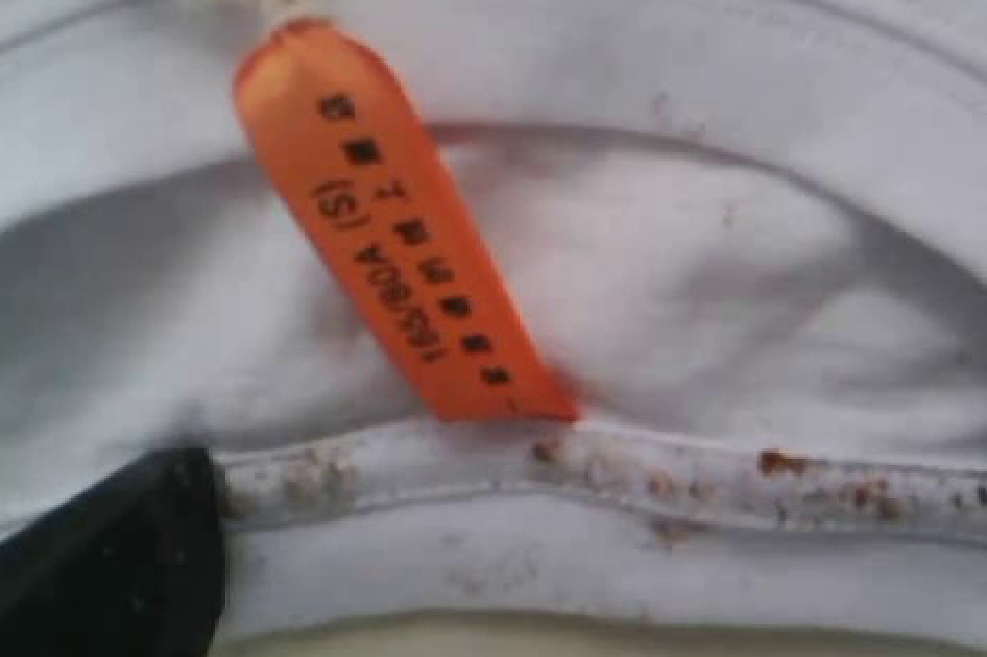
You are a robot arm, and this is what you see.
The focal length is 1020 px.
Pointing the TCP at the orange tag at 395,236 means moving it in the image up.
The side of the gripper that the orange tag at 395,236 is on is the left.
